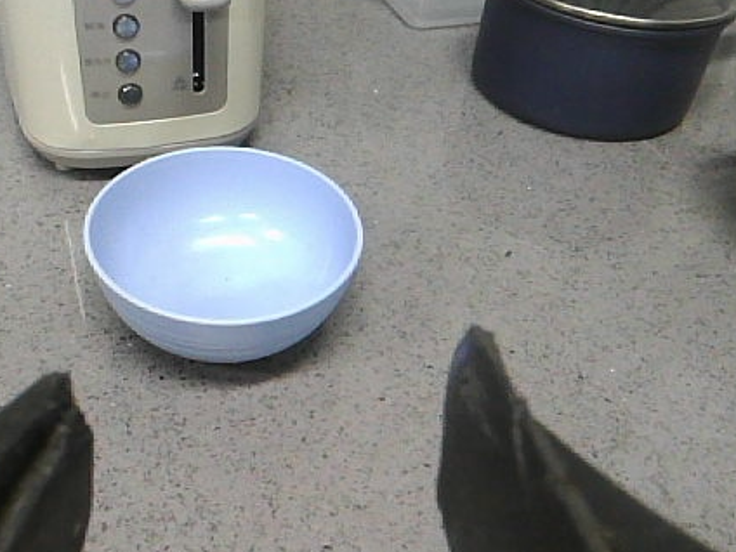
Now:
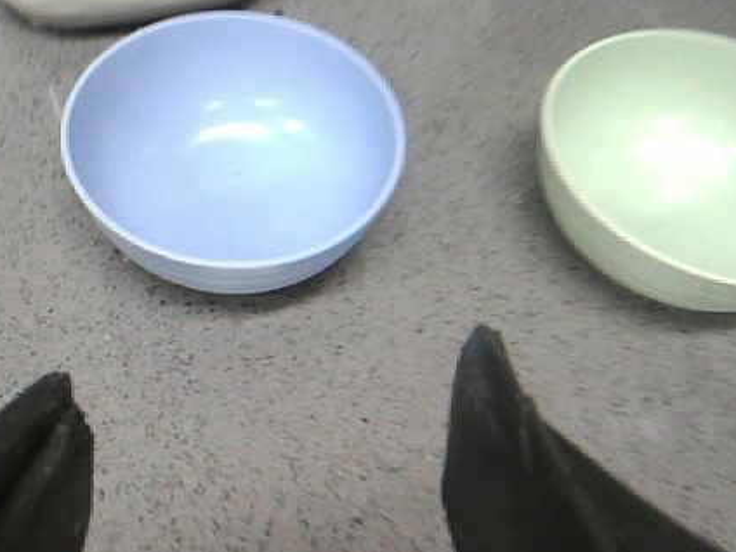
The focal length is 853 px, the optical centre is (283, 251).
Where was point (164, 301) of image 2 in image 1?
[162, 376]
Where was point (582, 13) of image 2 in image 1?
[513, 162]
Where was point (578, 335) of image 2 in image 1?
hidden
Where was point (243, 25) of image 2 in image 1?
[232, 156]
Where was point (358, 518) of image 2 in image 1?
[328, 545]
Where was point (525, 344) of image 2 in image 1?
hidden
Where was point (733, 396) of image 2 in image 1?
[652, 450]
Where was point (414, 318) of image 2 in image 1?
[376, 389]
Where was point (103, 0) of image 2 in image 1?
[117, 146]
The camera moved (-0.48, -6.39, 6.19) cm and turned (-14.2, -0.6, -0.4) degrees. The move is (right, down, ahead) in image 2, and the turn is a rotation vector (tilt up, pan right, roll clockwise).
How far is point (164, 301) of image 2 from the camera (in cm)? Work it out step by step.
Same point in image 1: (162, 376)
Lens distortion: small
Without the rotation = (162, 376) rotated by (14.2, 0.6, 0.4) degrees = (172, 163)
Shift in y = 163 - 301 = -138 px
Pixels from centre = 163 - 251 = -88 px
Depth = (focal length * move down - pixels from centre * move ahead) / shift = (853 * (-6.39) - (-88) * 6.19) / (-138) = (-5450.67 - (-544.72)) / (-138) = -4905.95 / (-138) = 35.6 cm
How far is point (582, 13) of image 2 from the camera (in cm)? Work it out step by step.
Same point in image 1: (513, 162)
Lens distortion: small
Without the rotation = (513, 162) rotated by (14.2, 0.6, 0.4) degrees = (538, -61)
Shift in y = -61 - 13 = -74 px
Pixels from centre = -61 - 251 = -312 px
Depth = (focal length * move down - pixels from centre * move ahead) / shift = (853 * (-6.39) - (-312) * 6.19) / (-74) = (-5450.67 - (-1931.28)) / (-74) = -3519.39 / (-74) = 47.6 cm
